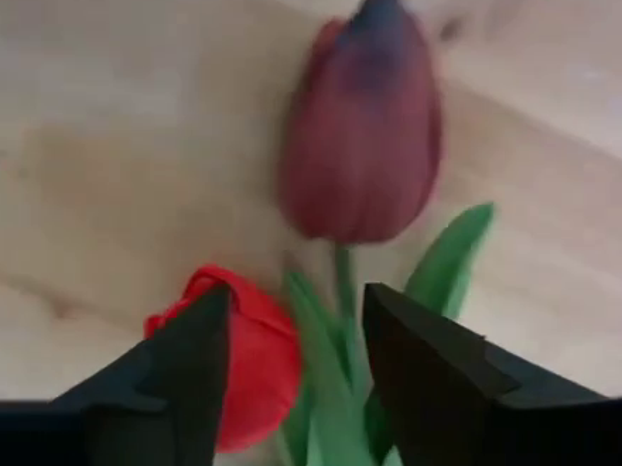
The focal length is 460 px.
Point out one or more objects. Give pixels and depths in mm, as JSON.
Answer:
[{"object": "dark maroon tulip", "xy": [362, 120], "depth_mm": 93}, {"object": "rounder bright red tulip", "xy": [255, 349], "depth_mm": 115}]

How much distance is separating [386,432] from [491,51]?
0.10 meters

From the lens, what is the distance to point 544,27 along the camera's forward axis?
10.9 cm

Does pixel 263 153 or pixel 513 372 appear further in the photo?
pixel 263 153

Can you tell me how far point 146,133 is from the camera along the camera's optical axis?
0.11 metres

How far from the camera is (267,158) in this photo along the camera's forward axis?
0.11 meters

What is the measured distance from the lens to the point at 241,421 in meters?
0.12

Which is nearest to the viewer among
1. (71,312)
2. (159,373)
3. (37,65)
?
(159,373)

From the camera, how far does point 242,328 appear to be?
114 mm

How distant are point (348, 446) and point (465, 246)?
0.209 feet

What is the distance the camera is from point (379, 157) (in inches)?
3.76

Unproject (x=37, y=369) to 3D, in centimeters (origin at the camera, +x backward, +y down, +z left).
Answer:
(-13.1, 4.1, 8.3)

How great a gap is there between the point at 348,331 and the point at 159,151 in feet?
0.22

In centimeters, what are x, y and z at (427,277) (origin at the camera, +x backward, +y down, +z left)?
(-12.6, 1.2, -3.1)

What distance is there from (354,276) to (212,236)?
0.04 meters

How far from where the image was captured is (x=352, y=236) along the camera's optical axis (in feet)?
0.34

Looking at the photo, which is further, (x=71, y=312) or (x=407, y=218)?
(x=71, y=312)

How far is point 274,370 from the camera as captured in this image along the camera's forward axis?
118mm
